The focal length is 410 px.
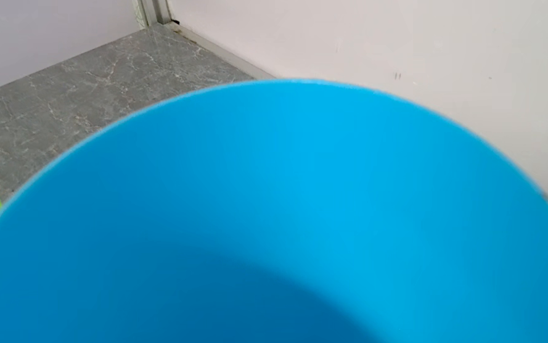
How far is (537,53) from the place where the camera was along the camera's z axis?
0.233 metres

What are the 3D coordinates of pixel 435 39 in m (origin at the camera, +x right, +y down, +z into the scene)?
(0.112, -0.085, 0.279)

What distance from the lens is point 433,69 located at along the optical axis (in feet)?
0.954

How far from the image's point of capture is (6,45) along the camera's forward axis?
49.0 centimetres

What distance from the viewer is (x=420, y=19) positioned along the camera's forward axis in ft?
0.924

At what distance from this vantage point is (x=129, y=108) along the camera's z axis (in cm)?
41.1

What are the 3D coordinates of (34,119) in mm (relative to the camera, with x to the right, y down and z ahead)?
(-239, -50, 413)

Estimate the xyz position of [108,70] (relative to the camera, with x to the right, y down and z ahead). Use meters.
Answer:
(-0.190, -0.111, 0.473)

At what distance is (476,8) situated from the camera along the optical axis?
0.249 m

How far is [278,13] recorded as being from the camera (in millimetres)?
397

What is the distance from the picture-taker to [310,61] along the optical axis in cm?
39.1

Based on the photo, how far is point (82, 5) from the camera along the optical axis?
0.527 m
